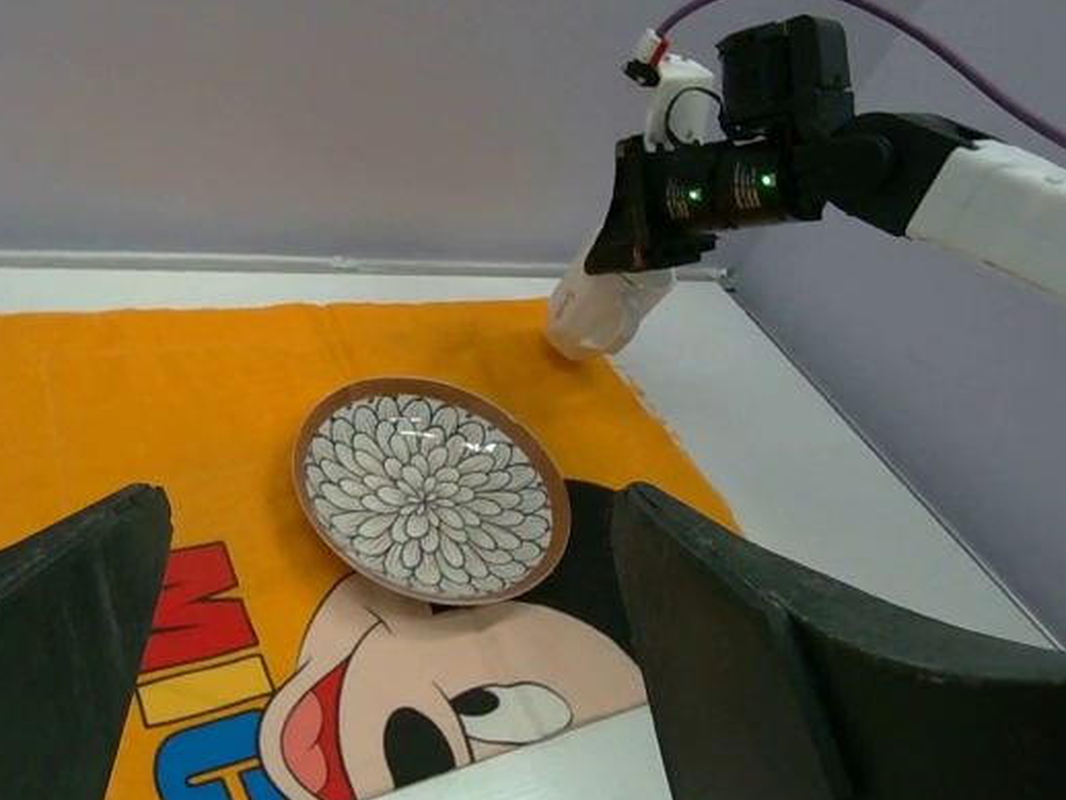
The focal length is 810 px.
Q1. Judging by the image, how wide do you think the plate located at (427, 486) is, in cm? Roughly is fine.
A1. 20cm

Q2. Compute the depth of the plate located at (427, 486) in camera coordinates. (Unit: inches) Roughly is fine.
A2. 24in

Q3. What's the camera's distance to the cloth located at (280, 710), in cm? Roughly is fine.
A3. 45cm

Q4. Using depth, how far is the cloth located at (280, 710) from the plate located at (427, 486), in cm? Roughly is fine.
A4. 20cm

